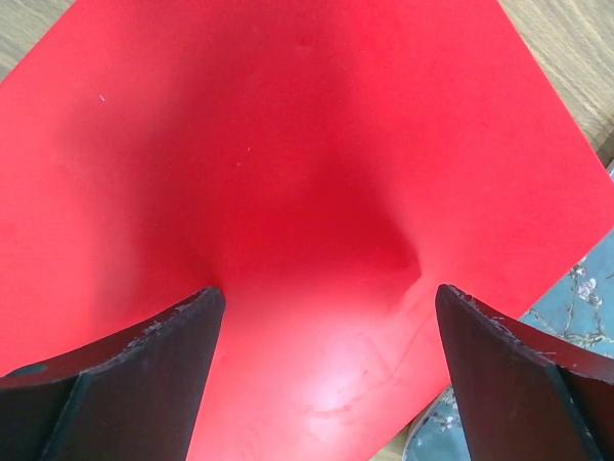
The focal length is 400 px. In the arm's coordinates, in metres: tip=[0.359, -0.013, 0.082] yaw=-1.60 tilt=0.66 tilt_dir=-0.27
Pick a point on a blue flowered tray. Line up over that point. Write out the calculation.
Blue flowered tray: pixel (599, 307)
Going straight down, the gripper lands at: (323, 288)
Error right in the picture ≈ 0.195 m
Error up in the picture ≈ -0.052 m
Picture right, in the arm's axes = (cos(yaw), sin(yaw)) = (cos(-1.60), sin(-1.60)) = (-0.029, -1.000)
Picture up, in the arm's axes = (-sin(yaw), cos(yaw)) = (1.000, -0.029)
Move = error right × picture right + error up × picture up = 0.195 × (-0.029, -1.000) + (-0.052) × (1.000, -0.029) = (-0.058, -0.193) m
New position = tip + move = (0.359, -0.013) + (-0.058, -0.193) = (0.301, -0.206) m
Length of the move = √((-0.058)² + (-0.193)²) = 0.202 m
Lined up already (within 0.02 m)? 0.202 ≥ 0.02, so no
